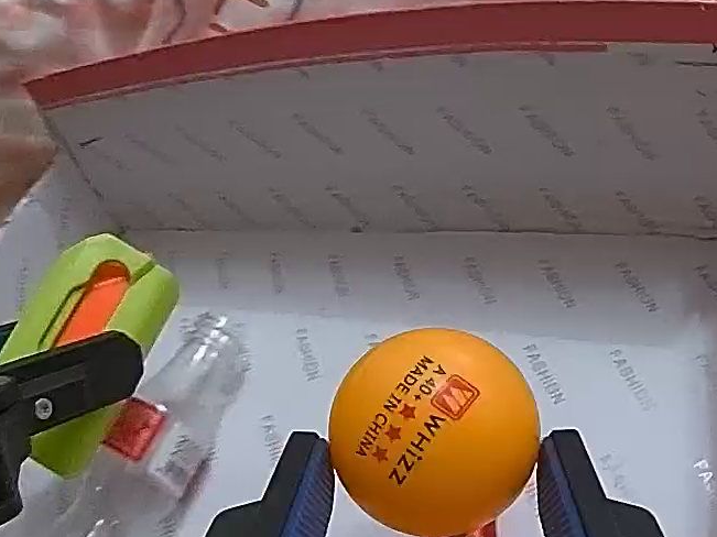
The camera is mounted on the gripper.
Operator: width of the orange ball located at (434, 428) in m? Just the number.
Robot: 0.037
Operator: Please report the distance between the lens and the orange ball located at (434, 428). (in m) Just the number.
Robot: 0.108
